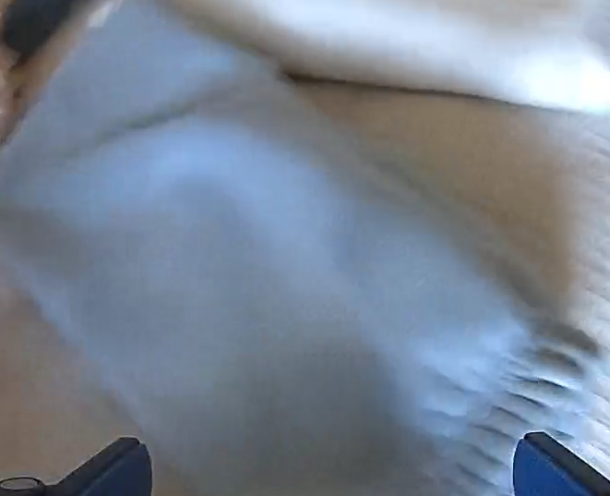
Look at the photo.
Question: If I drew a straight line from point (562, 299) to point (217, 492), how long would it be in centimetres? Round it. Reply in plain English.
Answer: roughly 16 centimeters

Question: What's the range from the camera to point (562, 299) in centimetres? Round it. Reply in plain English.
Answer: It's roughly 28 centimeters from the lens.

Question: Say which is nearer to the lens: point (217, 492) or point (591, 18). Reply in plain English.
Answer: Point (217, 492) sits closer.

